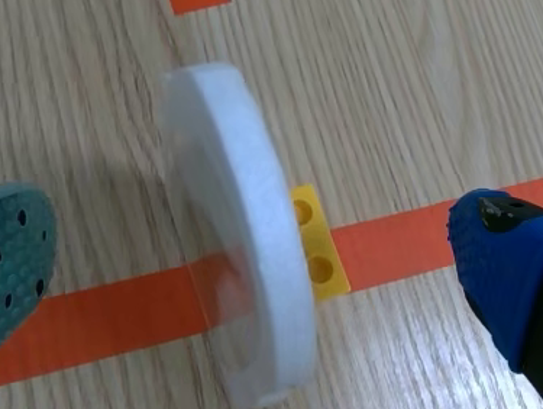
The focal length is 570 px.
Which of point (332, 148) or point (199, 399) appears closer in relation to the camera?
point (199, 399)

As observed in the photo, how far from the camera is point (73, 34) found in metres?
0.18

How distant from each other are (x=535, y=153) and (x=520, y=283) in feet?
0.37

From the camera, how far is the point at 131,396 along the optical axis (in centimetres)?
16.0

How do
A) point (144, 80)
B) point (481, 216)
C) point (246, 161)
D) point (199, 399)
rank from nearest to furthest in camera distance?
point (246, 161) < point (481, 216) < point (199, 399) < point (144, 80)

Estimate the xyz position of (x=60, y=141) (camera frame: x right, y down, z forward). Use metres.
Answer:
(-0.064, -0.019, 0.176)

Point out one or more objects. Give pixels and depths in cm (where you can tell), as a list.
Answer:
- plastic lid (246, 242)
- small yellow brick (319, 251): 15.3 cm

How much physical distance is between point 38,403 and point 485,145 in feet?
0.52

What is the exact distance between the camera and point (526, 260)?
9.3 cm

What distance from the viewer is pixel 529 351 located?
0.326 ft

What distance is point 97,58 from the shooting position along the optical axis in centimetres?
18.4

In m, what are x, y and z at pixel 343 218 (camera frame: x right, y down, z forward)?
(0.023, 0.004, 0.180)

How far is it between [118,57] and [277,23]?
2.14 inches

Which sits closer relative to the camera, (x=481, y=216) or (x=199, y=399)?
(x=481, y=216)

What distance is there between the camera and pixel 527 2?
20.9 cm

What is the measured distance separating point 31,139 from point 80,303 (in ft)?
0.17

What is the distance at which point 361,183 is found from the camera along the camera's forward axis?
0.18 metres

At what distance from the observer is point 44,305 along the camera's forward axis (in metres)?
0.16
